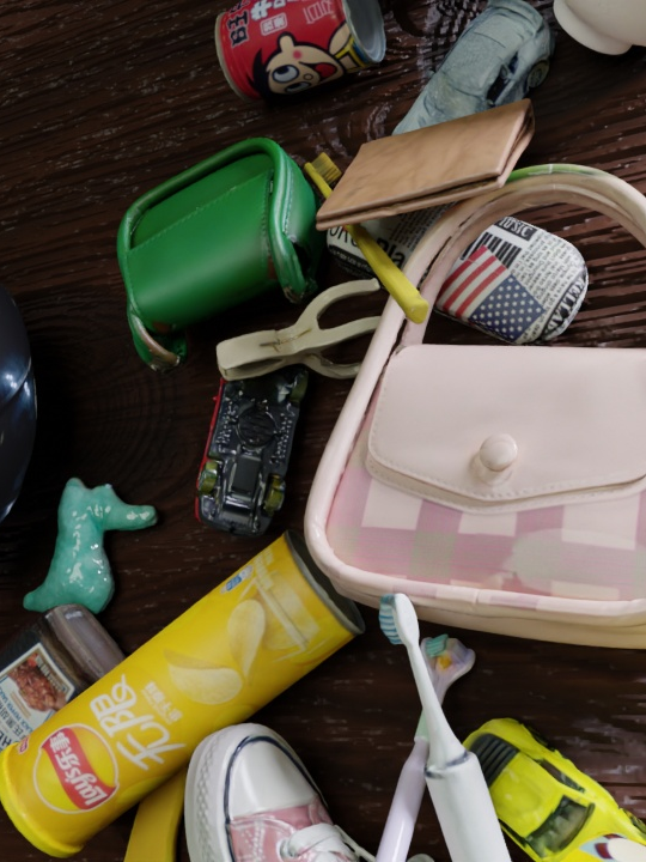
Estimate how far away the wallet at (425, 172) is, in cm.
58.8
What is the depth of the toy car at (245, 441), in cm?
65.3
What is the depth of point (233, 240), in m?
0.640
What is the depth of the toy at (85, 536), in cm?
70.9
